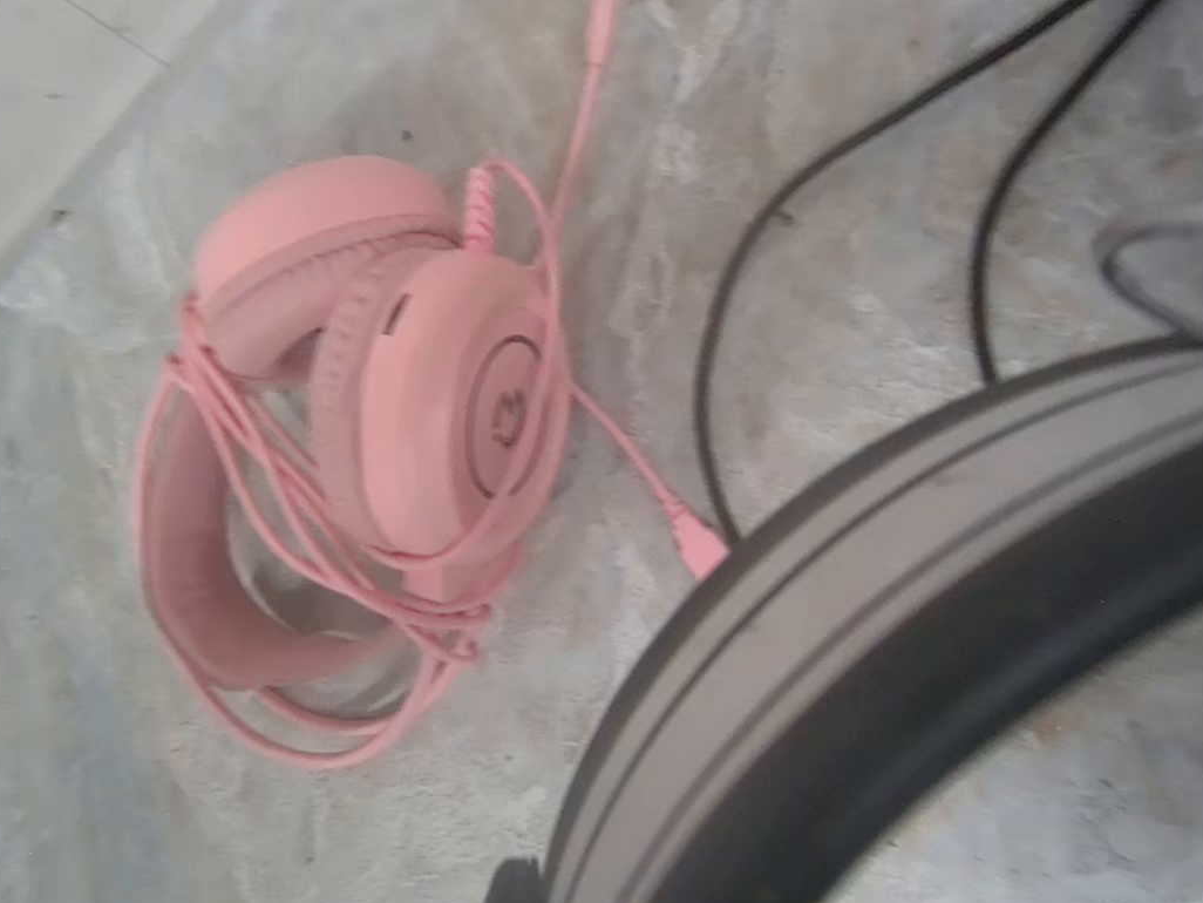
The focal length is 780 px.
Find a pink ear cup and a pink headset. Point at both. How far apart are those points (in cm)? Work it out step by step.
Pink ear cup: pixel (328, 214), depth ≈ 25.4 cm
Pink headset: pixel (360, 297), depth ≈ 23.6 cm
Difference in the image plane ≈ 3.2 cm
Depth difference = 25.4 - 23.6 = 1.8 cm
Straight-line distance = √(difference in the image plane² + depth difference²) = √(3.2² + 1.8²) = 3.7 cm
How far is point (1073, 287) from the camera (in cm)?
23.9
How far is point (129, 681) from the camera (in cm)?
40.6
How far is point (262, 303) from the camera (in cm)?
25.8
